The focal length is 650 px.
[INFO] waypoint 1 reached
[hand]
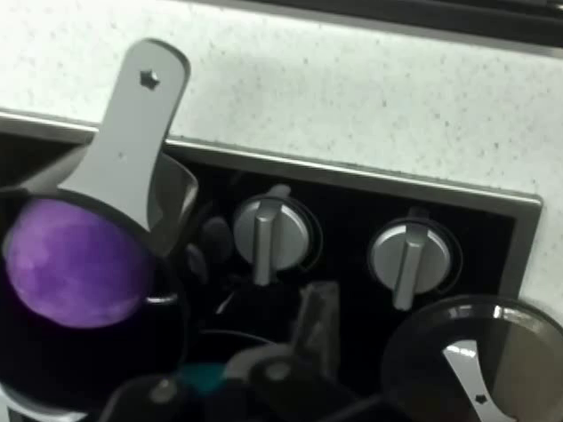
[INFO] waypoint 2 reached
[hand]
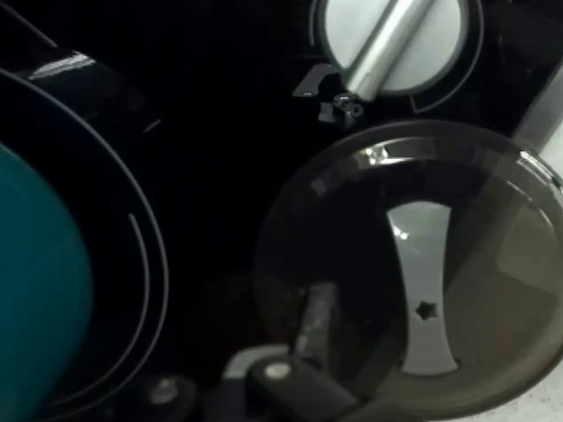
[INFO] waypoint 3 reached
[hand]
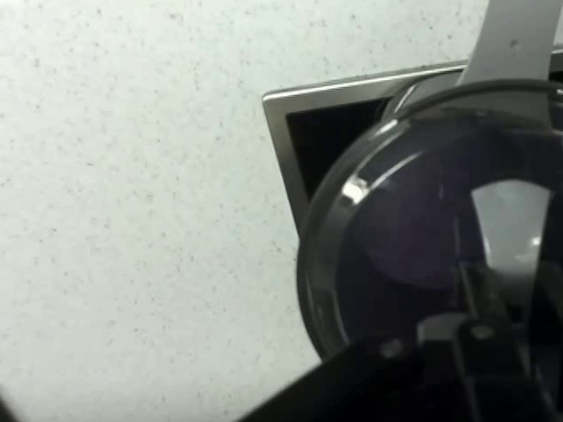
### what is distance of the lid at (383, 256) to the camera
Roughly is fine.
The estimated depth of the lid at (383, 256) from the camera is 18 centimeters.

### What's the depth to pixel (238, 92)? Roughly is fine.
From where the picture was taken, pixel (238, 92) is about 33 centimeters away.

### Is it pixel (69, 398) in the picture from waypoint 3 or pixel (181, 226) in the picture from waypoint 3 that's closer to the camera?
From the camera's viewpoint, the closer of pixel (69, 398) in the picture from waypoint 3 and pixel (181, 226) in the picture from waypoint 3 is pixel (181, 226) in the picture from waypoint 3.

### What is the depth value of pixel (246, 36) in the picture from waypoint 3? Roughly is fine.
The camera sees pixel (246, 36) in the picture from waypoint 3 at a depth of 31 centimeters.

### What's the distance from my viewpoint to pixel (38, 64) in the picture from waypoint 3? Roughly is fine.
Along the camera's viewing axis, pixel (38, 64) in the picture from waypoint 3 is 35 centimeters out.

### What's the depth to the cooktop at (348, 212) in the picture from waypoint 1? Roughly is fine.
Relative to the camera, the cooktop at (348, 212) in the picture from waypoint 1 sits at a depth of 34 centimeters.

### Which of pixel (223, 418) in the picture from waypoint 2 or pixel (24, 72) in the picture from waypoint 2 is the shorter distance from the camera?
Pixel (223, 418) in the picture from waypoint 2 and pixel (24, 72) in the picture from waypoint 2 differ in depth, and the closer of them is pixel (223, 418) in the picture from waypoint 2.

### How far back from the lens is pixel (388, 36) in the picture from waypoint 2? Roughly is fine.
The camera sees pixel (388, 36) in the picture from waypoint 2 at a depth of 17 centimeters.

